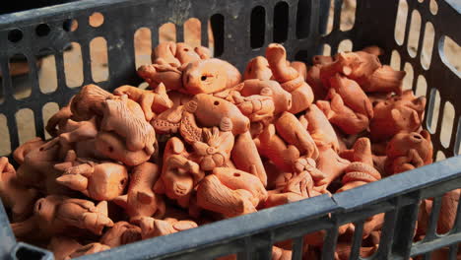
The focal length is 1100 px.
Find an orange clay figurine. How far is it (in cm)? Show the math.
Pixel: (64, 217)
Edge pixels: (11, 225), (106, 213)
Size in the image = √((106 - 11)² + (225 - 213)²) = 96 px
True size ≈ 8.0 cm
Depth = focal length × true size / size in the image = 1100 × 8.0 / 96 = 91.7 cm
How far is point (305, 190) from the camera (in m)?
0.91
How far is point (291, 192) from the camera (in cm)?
91.3
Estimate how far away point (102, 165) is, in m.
0.91
